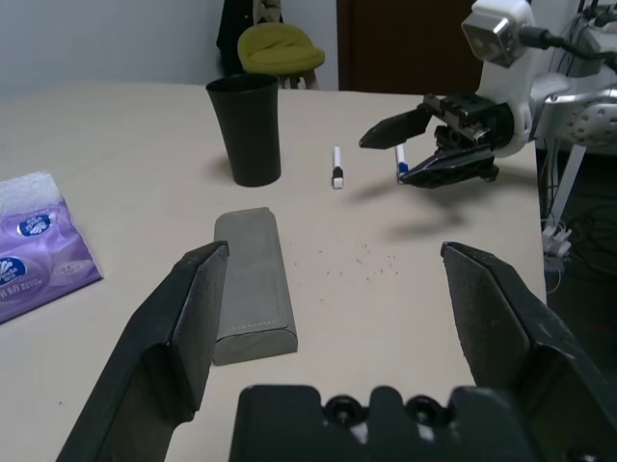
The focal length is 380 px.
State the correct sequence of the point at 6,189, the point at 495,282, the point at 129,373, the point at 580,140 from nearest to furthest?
the point at 129,373
the point at 495,282
the point at 6,189
the point at 580,140

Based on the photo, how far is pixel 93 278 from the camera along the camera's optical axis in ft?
1.085

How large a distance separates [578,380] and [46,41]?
1.882 m

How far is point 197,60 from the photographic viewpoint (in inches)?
85.95

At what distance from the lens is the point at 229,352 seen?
25.0 cm

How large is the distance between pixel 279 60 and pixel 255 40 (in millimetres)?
236

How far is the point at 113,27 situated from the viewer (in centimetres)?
166.8

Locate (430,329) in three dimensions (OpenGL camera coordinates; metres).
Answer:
(0.086, -0.068, -0.265)

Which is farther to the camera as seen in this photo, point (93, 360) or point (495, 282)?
point (93, 360)

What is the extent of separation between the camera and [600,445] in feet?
0.201

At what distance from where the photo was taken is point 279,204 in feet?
1.389

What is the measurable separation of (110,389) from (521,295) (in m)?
0.088

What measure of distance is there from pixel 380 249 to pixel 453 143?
116 mm

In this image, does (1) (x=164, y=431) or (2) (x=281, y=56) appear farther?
(2) (x=281, y=56)

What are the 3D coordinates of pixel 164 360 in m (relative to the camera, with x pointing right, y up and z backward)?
(-0.030, -0.027, -0.079)

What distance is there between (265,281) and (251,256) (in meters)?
0.034

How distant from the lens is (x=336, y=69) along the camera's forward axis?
2.326 metres

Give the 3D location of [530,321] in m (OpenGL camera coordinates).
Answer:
(0.047, -0.019, -0.079)

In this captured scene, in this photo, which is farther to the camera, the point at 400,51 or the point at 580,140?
the point at 400,51

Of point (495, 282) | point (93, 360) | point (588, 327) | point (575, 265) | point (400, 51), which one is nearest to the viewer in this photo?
point (495, 282)

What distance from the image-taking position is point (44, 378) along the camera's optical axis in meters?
0.257

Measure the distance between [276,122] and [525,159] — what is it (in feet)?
1.017

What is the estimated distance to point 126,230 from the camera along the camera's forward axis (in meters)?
0.404
